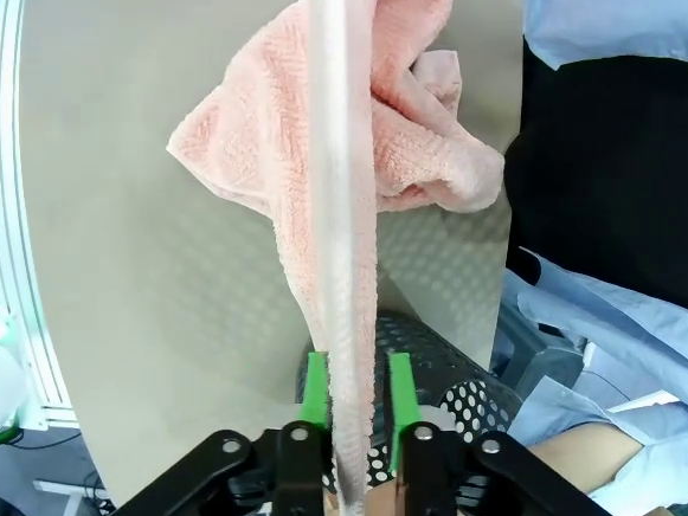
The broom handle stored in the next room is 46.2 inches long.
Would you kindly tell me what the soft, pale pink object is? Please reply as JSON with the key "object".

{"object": "towel"}

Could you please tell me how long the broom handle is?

The broom handle is 46.2 inches long.

distance camera the towel seen at <284, 142>

361 millimetres

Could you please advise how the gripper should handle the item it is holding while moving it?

Lift slowly, keeping a firm grip.

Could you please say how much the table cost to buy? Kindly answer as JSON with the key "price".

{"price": "can't tell from the photo"}

Is pixel <101, 327> less than 620 millimetres from the camera? (Y/N)

Y

